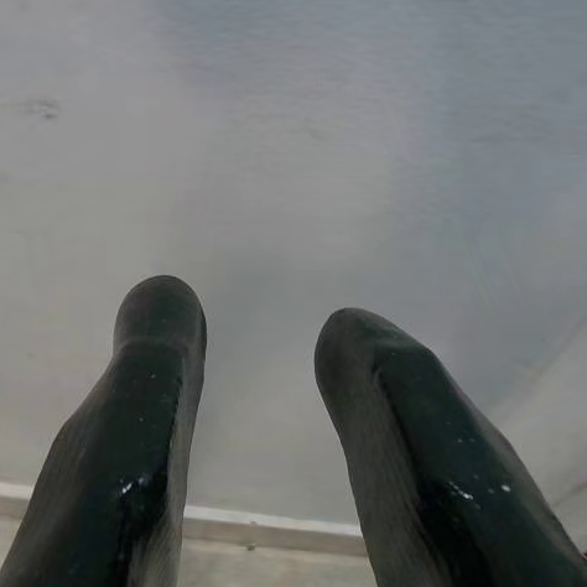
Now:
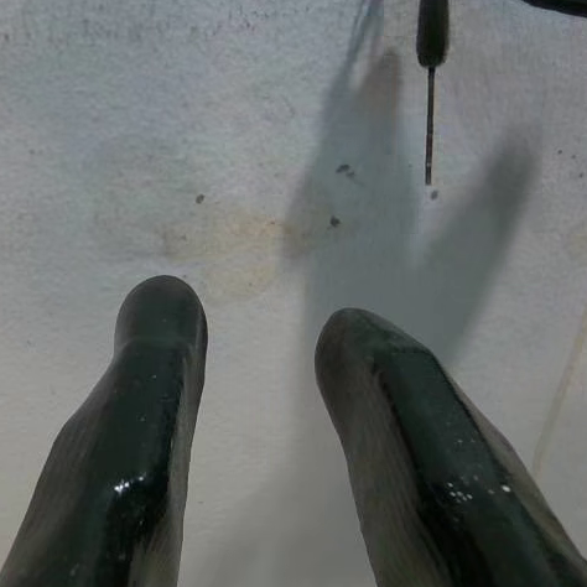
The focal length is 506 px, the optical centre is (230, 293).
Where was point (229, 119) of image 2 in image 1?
out of view
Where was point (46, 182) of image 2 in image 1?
out of view
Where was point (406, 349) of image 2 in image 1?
on the gripper
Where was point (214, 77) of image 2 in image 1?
out of view
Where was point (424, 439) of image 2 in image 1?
on the gripper
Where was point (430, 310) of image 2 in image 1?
[578, 66]
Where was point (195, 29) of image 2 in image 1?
out of view
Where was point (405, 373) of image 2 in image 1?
on the gripper
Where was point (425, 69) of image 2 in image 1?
out of view
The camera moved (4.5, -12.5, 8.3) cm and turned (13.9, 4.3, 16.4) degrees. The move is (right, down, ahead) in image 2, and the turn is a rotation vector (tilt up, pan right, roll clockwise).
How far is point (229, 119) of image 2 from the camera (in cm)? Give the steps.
Match in image 1: out of view, so can't triangulate
Depth by eye ≈ 21.9 cm
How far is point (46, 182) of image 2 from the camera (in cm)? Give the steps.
Match in image 1: out of view, so can't triangulate
Depth by eye ≈ 21.8 cm
